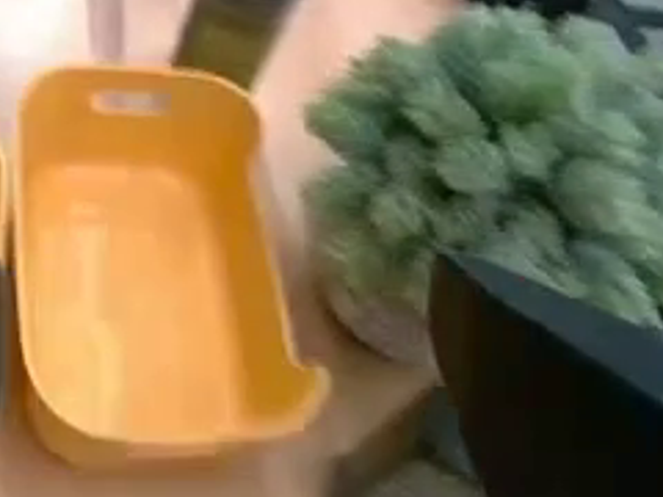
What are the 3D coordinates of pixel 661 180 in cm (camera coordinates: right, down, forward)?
(11.3, -2.5, 34.9)

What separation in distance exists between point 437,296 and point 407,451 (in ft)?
0.677

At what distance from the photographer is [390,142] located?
0.337m

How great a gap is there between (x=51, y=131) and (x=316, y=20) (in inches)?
7.72

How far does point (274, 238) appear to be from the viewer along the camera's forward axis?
0.425 m

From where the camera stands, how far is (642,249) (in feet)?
1.121

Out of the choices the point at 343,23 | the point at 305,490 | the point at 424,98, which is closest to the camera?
the point at 424,98

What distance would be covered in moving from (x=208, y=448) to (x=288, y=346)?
5.9 centimetres

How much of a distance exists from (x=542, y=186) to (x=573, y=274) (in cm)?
3.1

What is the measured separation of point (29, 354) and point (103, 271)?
87 mm

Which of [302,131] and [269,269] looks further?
[302,131]

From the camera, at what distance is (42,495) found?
1.046ft

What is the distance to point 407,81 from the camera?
331mm

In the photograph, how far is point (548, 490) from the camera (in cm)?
9.2

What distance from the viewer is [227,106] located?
378mm

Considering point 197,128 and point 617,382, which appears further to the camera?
point 197,128

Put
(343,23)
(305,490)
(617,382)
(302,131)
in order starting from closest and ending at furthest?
(617,382), (305,490), (302,131), (343,23)

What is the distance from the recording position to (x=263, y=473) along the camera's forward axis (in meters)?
0.361

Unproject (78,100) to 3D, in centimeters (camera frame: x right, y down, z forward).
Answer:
(-10.3, -6.0, 35.8)

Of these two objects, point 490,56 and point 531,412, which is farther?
point 490,56

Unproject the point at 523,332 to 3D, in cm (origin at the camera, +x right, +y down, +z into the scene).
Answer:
(1.8, 0.8, 9.4)

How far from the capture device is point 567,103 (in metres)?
0.323

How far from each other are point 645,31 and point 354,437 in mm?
2086
